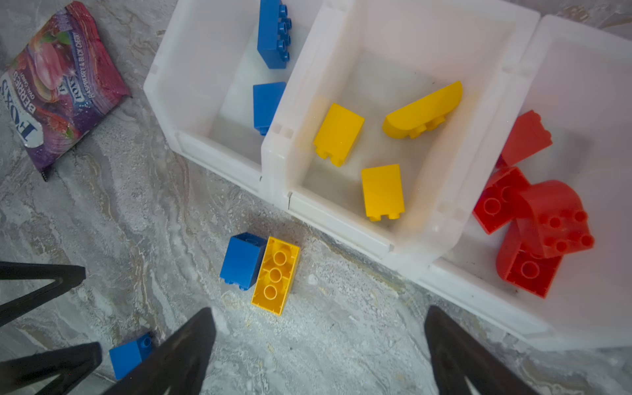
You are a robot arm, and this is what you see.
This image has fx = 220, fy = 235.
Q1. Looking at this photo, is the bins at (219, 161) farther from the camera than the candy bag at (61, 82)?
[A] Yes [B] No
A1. B

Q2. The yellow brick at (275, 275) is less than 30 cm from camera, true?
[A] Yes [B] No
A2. A

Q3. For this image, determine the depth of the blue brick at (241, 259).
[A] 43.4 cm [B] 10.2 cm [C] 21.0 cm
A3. C

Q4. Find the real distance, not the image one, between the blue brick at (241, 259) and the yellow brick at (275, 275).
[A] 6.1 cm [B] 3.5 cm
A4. B

